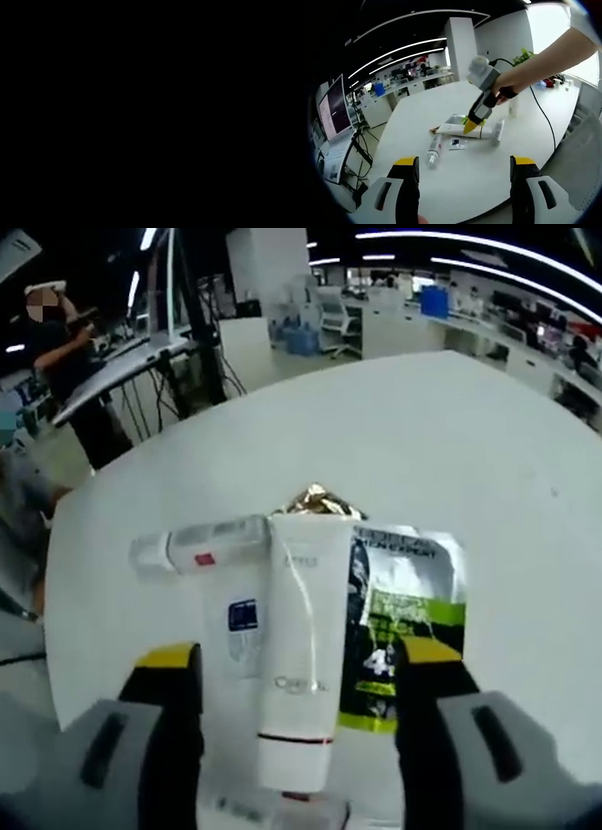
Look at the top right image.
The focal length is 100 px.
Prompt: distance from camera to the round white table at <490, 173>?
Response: The round white table at <490, 173> sits about 19.4 cm away.

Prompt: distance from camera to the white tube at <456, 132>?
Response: The white tube at <456, 132> sits about 32.4 cm away.

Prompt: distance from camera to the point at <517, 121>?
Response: The point at <517, 121> sits about 33.6 cm away.

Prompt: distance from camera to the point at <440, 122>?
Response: The point at <440, 122> sits about 43.9 cm away.

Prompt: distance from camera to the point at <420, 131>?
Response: The point at <420, 131> sits about 40.8 cm away.

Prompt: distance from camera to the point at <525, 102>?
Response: The point at <525, 102> sits about 45.3 cm away.

